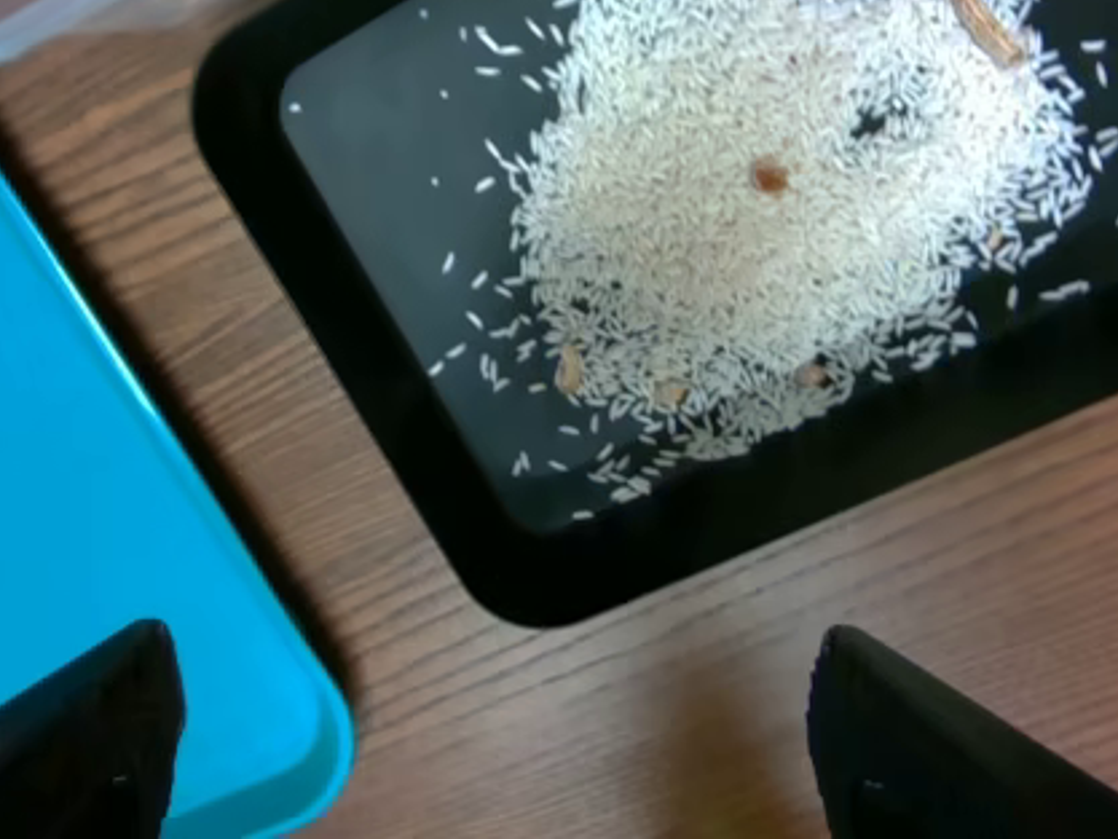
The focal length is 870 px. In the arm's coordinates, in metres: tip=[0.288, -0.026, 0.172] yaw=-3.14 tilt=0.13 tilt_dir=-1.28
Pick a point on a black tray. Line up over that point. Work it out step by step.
Black tray: pixel (333, 57)
Going straight down, the gripper lands at: (516, 288)
Error right in the picture ≈ -0.053 m
Error up in the picture ≈ 0.067 m
Picture right, in the arm's axes = (cos(yaw), sin(yaw)) = (cos(-3.14), sin(-3.14)) = (-1.000, -0.002)
Picture up, in the arm's axes = (-sin(yaw), cos(yaw)) = (0.002, -1.000)
Move = error right × picture right + error up × picture up = -0.053 × (-1.000, -0.002) + 0.067 × (0.002, -1.000) = (0.053, -0.067) m
Target = tip + move = (0.288, -0.026) + (0.053, -0.067) = (0.341, -0.093) m
Distance to move = √(0.053² + (-0.067)²) = 0.085 m
Lined up before the move (within 0.02 m)? 0.085 ≥ 0.02, so no
